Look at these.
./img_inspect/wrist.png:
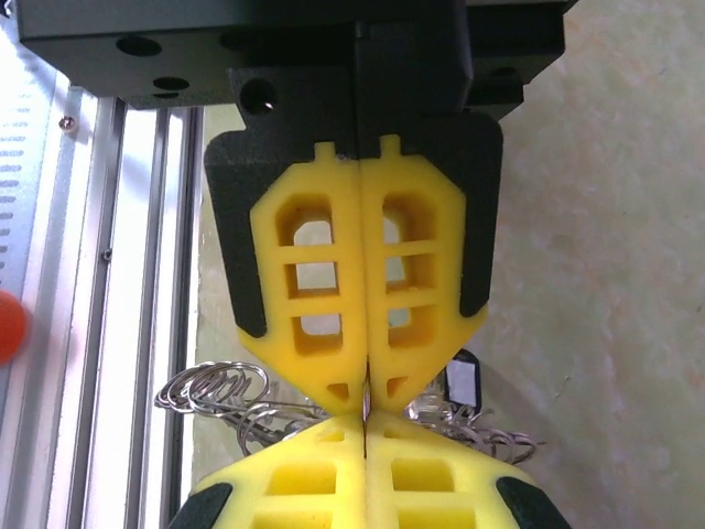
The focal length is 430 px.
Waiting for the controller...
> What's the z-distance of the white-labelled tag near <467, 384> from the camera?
It's about 24.9 centimetres away.
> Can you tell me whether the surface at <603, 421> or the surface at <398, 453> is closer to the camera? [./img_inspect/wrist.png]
That's the surface at <398, 453>.
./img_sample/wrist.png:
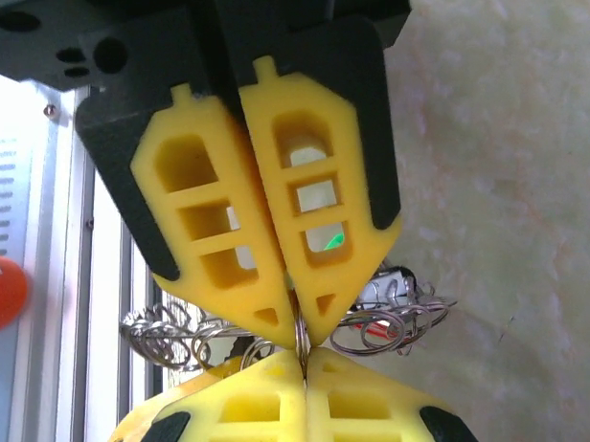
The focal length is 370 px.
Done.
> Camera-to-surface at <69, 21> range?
Around 6.5 centimetres.
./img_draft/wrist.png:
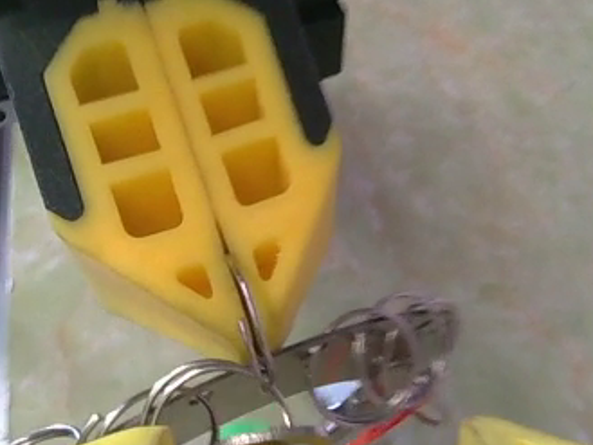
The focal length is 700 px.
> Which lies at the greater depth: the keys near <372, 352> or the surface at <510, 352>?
The surface at <510, 352> is more distant.
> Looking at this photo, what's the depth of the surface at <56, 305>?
I'd estimate 33.9 centimetres.
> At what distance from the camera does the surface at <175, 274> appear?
Approximately 11.5 centimetres.
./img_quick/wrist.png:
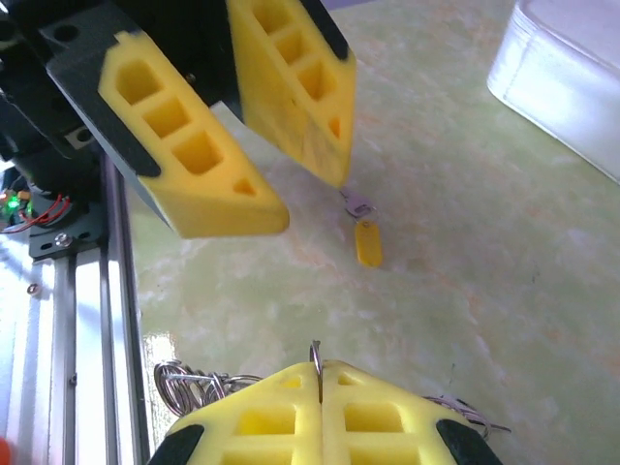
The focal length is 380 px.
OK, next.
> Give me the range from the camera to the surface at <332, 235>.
Depth: 35.8 centimetres.
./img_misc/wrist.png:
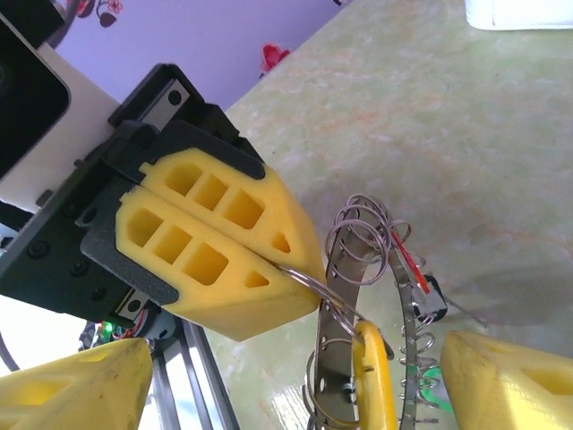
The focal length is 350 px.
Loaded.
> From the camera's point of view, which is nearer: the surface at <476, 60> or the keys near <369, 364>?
That's the keys near <369, 364>.
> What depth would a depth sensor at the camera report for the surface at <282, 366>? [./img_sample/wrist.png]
Maybe 8.1 centimetres.
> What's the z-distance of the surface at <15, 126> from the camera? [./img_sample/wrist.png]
The camera is 28.9 centimetres from the surface at <15, 126>.
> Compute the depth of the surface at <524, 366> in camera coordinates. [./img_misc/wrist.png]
7.0 centimetres from the camera.
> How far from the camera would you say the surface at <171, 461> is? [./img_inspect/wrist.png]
I'd say 23.8 centimetres.
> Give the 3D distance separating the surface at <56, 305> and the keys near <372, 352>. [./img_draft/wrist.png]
I'd say 24.8 centimetres.
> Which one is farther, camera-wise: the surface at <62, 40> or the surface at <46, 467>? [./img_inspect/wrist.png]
The farther one is the surface at <46, 467>.
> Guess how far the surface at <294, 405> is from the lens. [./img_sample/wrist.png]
6.5 centimetres.
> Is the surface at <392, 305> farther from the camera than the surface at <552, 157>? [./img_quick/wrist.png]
Nope.
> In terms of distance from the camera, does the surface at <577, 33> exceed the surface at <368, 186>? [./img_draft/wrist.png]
Yep.
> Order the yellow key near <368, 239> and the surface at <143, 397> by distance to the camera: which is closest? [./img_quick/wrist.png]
The surface at <143, 397> is nearer the lens.
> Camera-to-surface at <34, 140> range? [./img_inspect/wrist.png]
Estimated at 28.3 centimetres.
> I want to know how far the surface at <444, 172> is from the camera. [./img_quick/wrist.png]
I'd estimate 39.6 centimetres.
